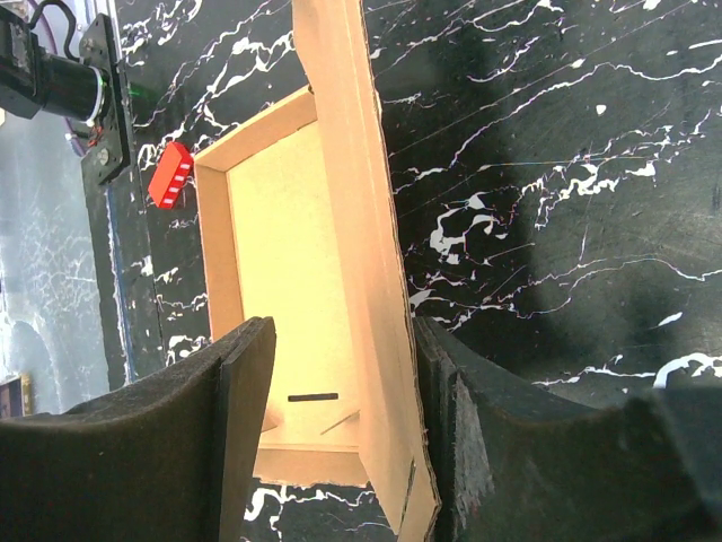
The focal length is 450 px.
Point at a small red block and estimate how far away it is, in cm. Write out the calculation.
Pixel: (174, 168)
Edge pixels: (155, 204), (184, 147)
Size in pixels = √((184 − 155)² + (204 − 147)²) = 64 px
True size ≈ 6.2 cm
Distance = focal length × true size / size in pixels = 450 × 6.2 / 64 = 43.6 cm
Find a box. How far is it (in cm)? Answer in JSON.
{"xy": [301, 253], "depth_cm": 32.3}
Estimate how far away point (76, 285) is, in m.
0.57
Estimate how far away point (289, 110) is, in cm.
30.3
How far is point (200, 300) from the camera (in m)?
0.40
